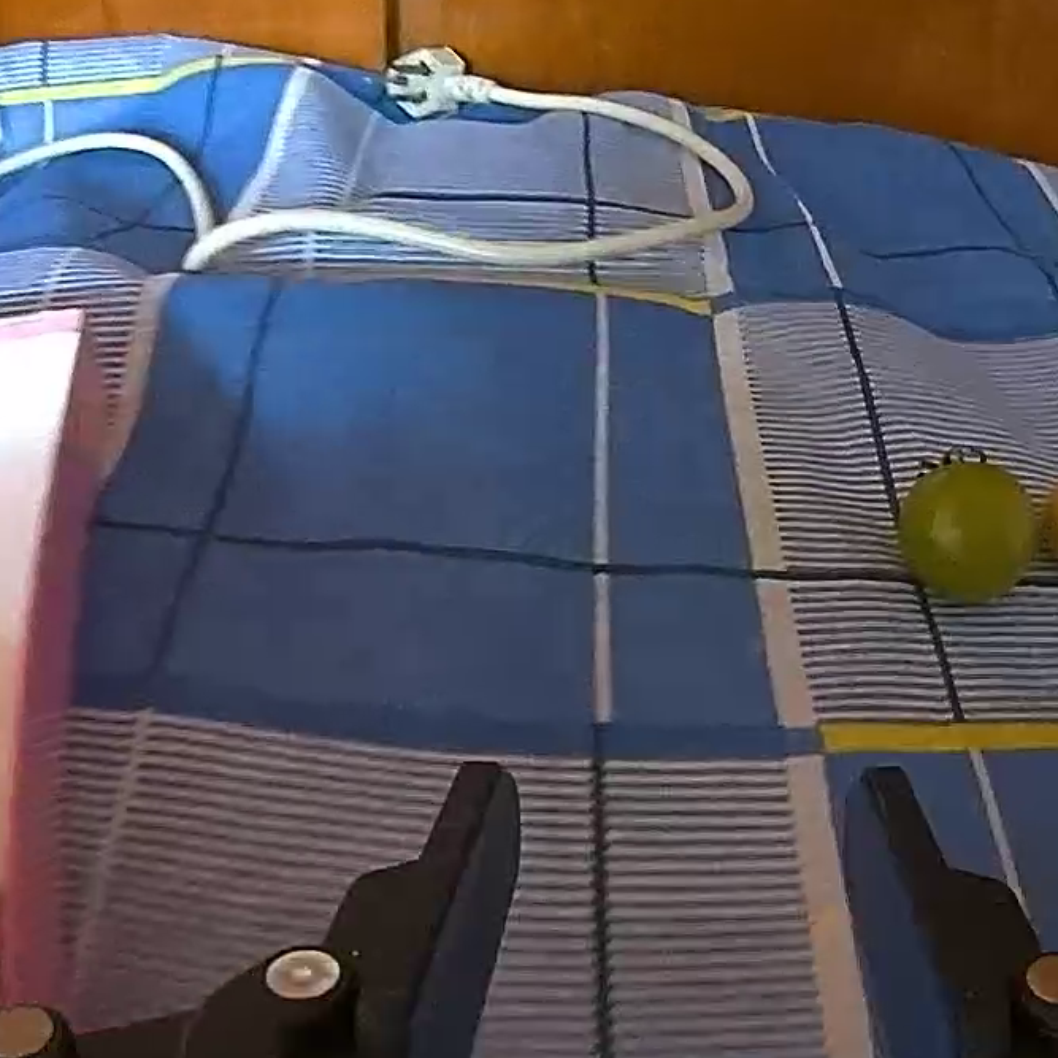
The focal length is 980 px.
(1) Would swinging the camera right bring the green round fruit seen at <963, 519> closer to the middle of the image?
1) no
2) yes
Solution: 2)
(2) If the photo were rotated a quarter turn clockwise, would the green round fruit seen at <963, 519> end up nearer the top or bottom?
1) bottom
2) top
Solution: 1)
